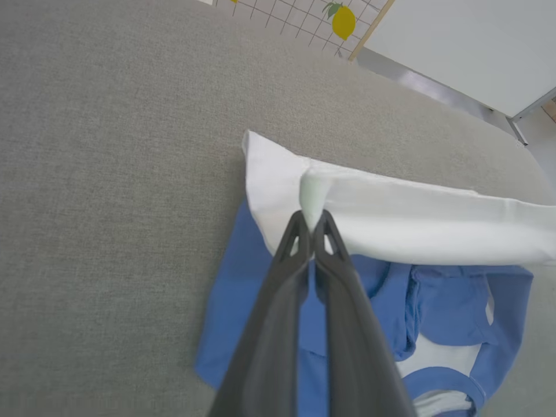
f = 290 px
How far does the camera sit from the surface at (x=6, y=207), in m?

0.174 metres

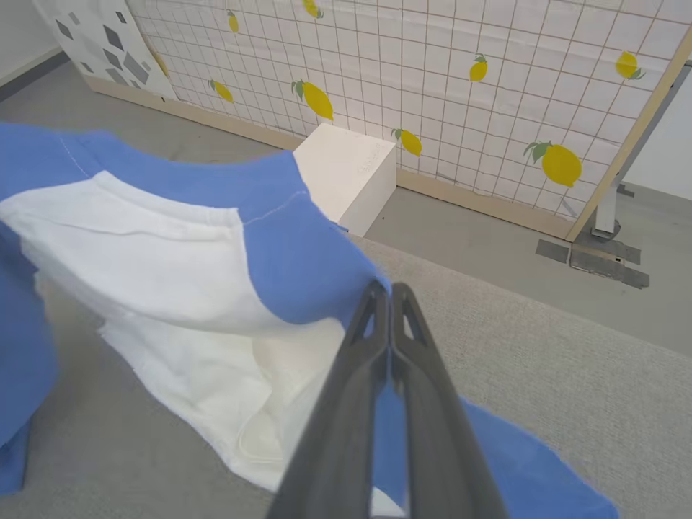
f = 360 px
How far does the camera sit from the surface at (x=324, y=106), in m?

0.862 metres

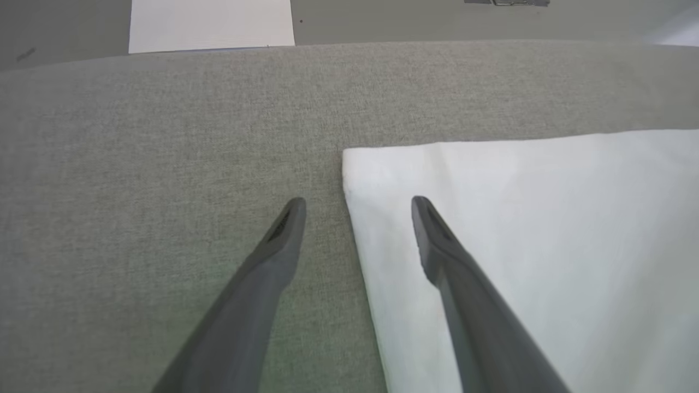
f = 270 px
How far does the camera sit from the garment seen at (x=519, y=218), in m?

0.126 metres

